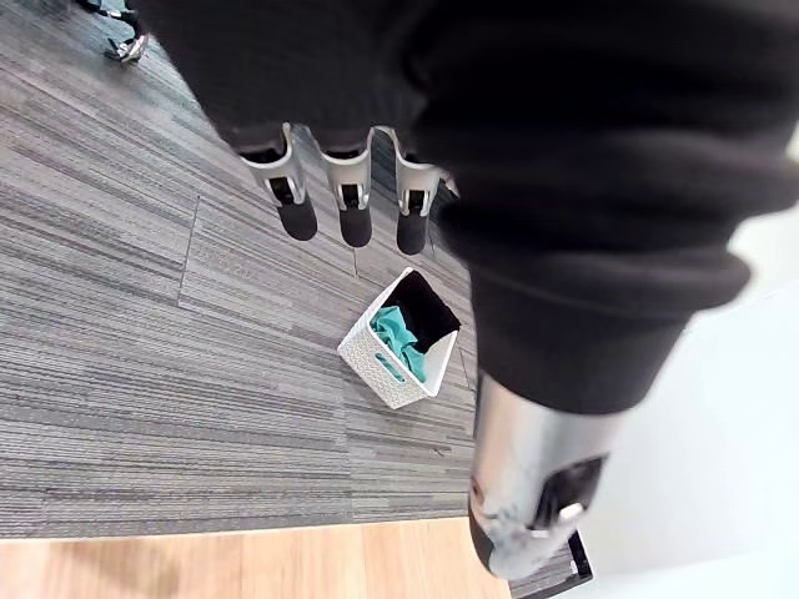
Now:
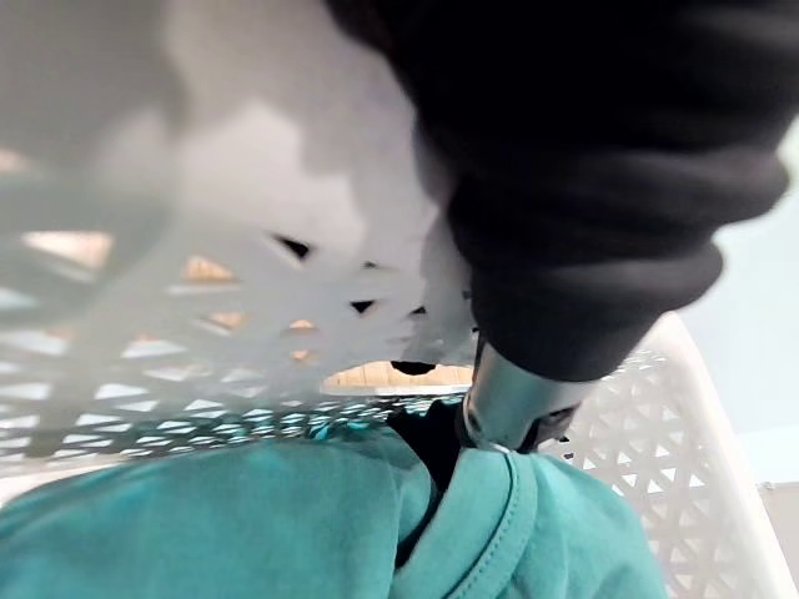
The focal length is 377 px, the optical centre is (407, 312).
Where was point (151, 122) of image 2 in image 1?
out of view
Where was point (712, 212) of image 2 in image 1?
on the gripper
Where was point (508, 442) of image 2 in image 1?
on the gripper
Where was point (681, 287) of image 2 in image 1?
on the gripper
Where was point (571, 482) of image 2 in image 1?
out of view
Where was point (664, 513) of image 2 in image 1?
out of view
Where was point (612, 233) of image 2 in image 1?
on the gripper
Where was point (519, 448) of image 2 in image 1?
on the gripper
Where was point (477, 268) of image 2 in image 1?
on the gripper
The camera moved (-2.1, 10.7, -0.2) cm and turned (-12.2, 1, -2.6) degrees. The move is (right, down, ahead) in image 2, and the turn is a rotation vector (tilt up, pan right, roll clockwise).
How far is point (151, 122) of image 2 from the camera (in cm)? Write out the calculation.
Match in image 1: out of view, so can't triangulate
Estimated depth: about 4.5 cm
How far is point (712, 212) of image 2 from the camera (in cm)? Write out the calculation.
Match in image 1: it moves with the camera, so can't triangulate
Estimated depth: about 4.8 cm
